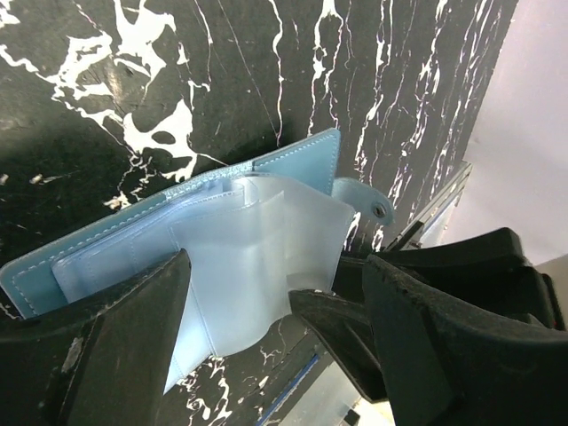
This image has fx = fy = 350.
[request] Say how much deeper the point at column 452, row 27 sits than the point at column 141, row 67. (in cm)
[reply] 18.3 cm
[request] Say which is nearer to the lens: the point at column 272, row 169 or the point at column 171, row 62.
[reply] the point at column 171, row 62
[request] what depth is the point at column 99, row 396 at
(in cm)
[reply] 7.8 cm
